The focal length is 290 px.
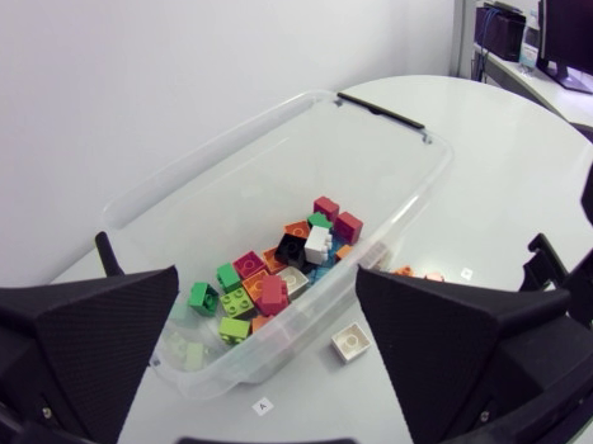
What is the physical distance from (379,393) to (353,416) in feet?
0.116

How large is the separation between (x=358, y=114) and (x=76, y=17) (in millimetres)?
389

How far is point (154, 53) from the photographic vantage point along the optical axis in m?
0.344

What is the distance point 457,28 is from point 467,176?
56.7cm

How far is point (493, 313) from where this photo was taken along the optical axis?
0.146 ft

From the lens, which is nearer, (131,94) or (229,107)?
(131,94)

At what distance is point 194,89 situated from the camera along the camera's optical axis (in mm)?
431

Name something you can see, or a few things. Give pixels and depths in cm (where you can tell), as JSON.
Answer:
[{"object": "white brick", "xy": [351, 341], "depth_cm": 28.5}, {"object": "bench", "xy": [507, 145], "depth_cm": 49.4}, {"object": "clear container", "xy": [252, 127]}]

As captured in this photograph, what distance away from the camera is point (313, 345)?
0.298 meters

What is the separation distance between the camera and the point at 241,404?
0.850ft

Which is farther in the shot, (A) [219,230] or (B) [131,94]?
(B) [131,94]

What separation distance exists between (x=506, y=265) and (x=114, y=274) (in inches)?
17.72

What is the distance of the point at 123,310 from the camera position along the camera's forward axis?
6.2cm

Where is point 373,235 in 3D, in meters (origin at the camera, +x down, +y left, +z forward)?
(0.009, -0.049, 0.176)

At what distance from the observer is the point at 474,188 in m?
0.425

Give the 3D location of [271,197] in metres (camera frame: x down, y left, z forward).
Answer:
(-0.030, 0.031, 0.346)

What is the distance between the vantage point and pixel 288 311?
14.8 cm

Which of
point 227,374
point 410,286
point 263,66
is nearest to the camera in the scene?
point 410,286
